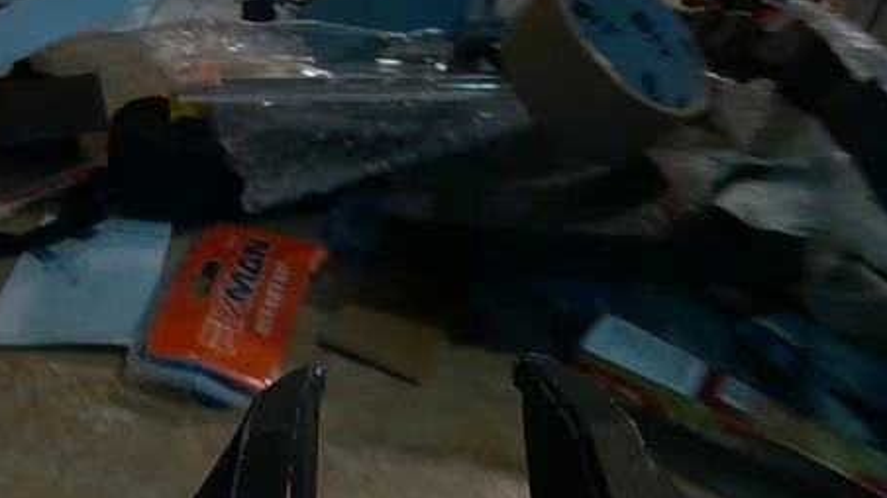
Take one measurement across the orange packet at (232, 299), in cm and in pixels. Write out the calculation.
Real size ≈ 4.5 cm
Opposite edges: (172, 278), (296, 322)
Size in the image = √((296 − 172)² + (322 − 278)²) = 132 px
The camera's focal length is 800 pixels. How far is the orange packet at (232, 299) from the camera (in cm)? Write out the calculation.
Distance = focal length × real size / size in the image = 800 × 4.5 / 132 = 27.3 cm
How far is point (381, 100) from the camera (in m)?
0.299
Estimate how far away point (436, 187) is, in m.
0.287
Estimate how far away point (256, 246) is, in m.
0.296
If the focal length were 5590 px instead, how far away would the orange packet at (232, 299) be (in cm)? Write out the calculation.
Distance = focal length × real size / size in the image = 5590 × 4.5 / 132 = 190.6 cm
